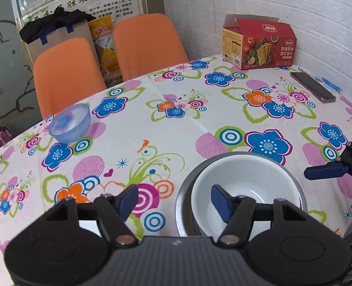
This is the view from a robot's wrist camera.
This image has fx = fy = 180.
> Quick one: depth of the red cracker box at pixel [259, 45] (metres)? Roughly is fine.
Estimated at 0.40 m.
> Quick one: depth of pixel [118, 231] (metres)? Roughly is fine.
Estimated at 0.06 m.
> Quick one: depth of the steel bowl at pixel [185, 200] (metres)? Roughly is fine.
Estimated at 0.16 m.
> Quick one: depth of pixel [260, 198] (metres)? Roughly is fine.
Estimated at 0.18 m.
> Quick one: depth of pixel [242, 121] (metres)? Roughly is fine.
Estimated at 0.30 m.
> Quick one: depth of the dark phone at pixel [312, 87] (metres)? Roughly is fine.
Estimated at 0.36 m.
